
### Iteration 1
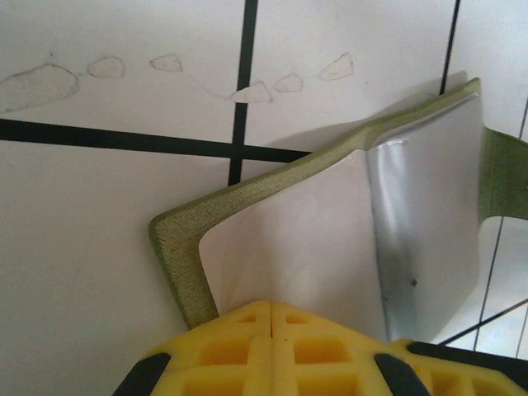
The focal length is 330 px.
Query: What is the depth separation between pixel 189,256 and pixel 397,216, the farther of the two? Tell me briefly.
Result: Depth difference is 4.0 centimetres.
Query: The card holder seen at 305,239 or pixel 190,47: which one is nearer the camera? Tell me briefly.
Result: The closer one is pixel 190,47.
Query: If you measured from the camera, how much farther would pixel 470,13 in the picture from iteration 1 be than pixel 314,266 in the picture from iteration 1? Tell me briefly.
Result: Looks like 3.4 centimetres.
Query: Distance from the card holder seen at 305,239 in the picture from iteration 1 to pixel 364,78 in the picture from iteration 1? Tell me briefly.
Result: My estimate is 5.9 centimetres.

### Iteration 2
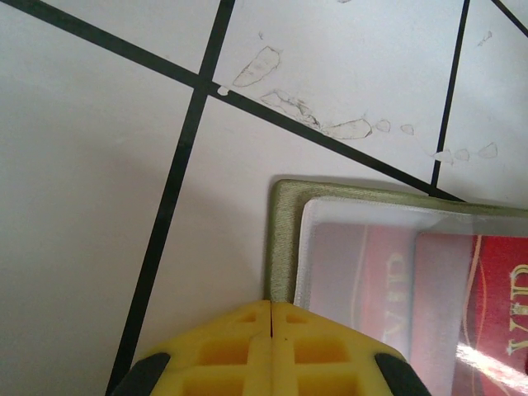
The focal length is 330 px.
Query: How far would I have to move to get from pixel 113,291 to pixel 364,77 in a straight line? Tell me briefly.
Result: Just about 10.3 centimetres.
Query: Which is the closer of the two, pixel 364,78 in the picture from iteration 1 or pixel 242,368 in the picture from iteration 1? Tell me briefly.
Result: Closer: pixel 242,368 in the picture from iteration 1

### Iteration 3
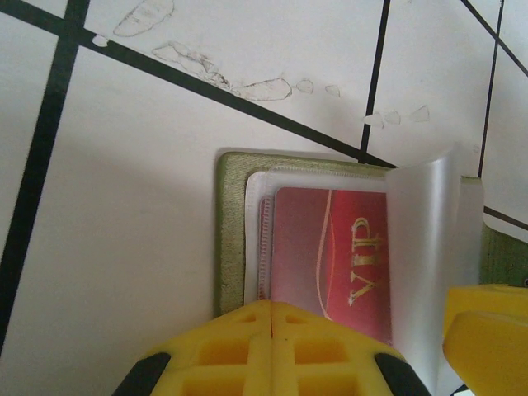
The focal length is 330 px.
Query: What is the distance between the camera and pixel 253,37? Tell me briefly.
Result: It's about 9.7 centimetres away.
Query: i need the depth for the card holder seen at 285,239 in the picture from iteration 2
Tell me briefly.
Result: Roughly 9.7 centimetres from the viewpoint.

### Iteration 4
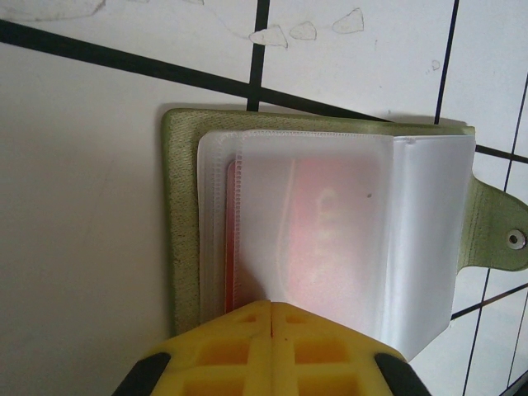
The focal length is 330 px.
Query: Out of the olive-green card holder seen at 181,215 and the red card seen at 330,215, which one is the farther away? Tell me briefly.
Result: Farther: the red card
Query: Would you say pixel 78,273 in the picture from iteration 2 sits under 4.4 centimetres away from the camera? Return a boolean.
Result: False

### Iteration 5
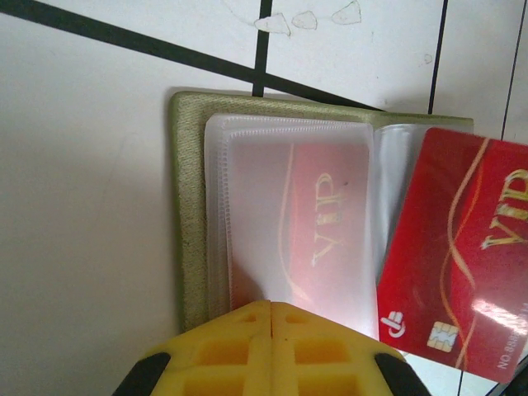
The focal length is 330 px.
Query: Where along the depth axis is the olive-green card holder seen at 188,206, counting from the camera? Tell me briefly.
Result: It's 8.3 centimetres away.
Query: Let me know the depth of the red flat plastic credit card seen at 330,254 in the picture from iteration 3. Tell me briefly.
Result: Looks like 10.8 centimetres.
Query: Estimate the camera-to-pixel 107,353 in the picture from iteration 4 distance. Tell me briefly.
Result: Roughly 7.9 centimetres.
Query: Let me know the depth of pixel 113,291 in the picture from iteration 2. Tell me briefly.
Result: Roughly 7.7 centimetres.
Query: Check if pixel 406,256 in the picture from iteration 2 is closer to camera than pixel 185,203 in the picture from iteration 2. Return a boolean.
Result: False
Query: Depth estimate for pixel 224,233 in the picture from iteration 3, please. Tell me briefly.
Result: 9.2 centimetres or so.
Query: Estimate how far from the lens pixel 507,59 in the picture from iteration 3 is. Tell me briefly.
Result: Roughly 19.8 centimetres from the viewpoint.
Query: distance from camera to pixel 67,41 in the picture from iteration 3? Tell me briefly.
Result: 7.1 centimetres.
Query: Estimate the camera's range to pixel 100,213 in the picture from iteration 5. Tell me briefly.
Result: Roughly 7.2 centimetres.
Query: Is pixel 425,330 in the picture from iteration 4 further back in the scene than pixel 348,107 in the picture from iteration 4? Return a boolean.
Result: True
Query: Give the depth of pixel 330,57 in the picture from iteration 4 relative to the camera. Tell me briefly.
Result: It's about 10.5 centimetres away.
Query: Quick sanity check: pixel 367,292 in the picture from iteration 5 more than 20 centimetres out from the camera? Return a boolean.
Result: False
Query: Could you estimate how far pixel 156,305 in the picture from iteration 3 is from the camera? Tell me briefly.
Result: Depth: 8.3 centimetres.
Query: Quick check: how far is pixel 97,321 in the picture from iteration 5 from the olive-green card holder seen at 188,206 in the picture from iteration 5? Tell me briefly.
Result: My estimate is 3.4 centimetres.
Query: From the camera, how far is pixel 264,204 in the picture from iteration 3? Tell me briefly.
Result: About 9.6 centimetres from the camera.
